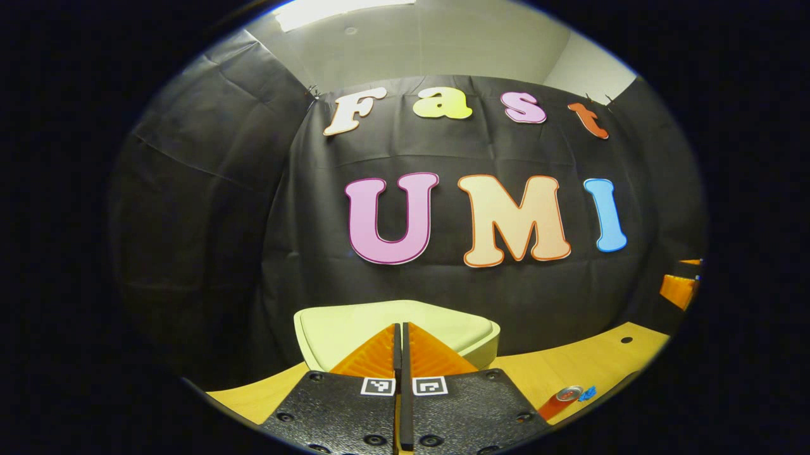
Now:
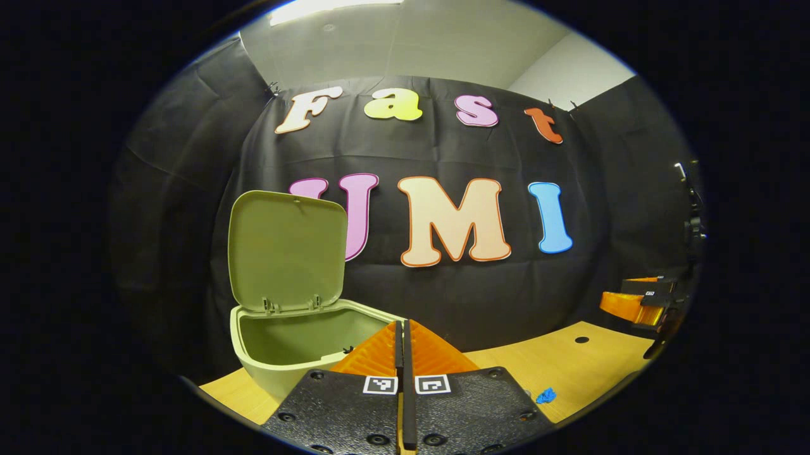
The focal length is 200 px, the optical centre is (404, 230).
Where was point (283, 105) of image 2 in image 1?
[327, 108]
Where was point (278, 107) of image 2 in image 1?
[322, 110]
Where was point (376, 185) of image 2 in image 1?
[436, 184]
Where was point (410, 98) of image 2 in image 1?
[457, 97]
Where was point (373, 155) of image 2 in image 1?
[430, 154]
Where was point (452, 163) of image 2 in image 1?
[508, 161]
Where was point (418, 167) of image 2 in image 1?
[476, 165]
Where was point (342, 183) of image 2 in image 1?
[400, 183]
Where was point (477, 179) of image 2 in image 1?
[535, 176]
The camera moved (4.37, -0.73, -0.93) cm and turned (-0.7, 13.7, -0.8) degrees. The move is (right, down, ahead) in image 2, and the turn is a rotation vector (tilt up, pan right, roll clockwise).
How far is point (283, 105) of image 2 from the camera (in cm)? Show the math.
Same point in image 1: (327, 108)
Lens distortion: too large to triangulate
Estimated depth ≈ 60.9 cm
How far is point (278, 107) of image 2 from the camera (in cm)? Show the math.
Same point in image 1: (322, 110)
Lens distortion: too large to triangulate
Estimated depth ≈ 60.1 cm
